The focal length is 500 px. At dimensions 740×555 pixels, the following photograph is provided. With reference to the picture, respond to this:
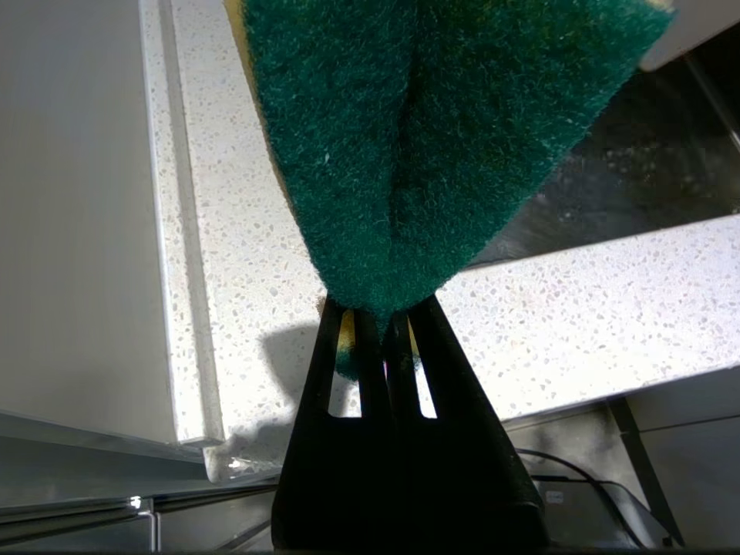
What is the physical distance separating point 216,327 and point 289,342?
4.9 centimetres

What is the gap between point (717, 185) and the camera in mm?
620

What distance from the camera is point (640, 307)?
1.134ft

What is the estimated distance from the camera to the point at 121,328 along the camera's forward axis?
0.213 meters

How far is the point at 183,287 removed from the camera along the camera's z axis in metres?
0.286

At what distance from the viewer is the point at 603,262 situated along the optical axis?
36.2 cm

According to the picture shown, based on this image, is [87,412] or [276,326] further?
[276,326]

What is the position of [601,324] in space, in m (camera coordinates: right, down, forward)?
(0.153, 0.031, 0.341)

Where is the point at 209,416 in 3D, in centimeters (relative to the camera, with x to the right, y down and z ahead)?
(-9.0, 7.8, 27.3)

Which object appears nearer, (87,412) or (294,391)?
(87,412)

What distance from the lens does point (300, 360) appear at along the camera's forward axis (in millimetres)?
314

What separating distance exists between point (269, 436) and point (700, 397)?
2.716 feet

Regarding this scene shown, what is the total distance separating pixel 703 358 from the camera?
0.333 metres

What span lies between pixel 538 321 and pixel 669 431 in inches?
30.72

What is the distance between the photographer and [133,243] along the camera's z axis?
0.249 metres

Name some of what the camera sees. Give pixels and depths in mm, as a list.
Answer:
- speckled countertop [613, 292]: 351 mm

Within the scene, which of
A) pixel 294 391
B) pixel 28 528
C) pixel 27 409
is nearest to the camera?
pixel 27 409

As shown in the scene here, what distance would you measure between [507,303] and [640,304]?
89mm
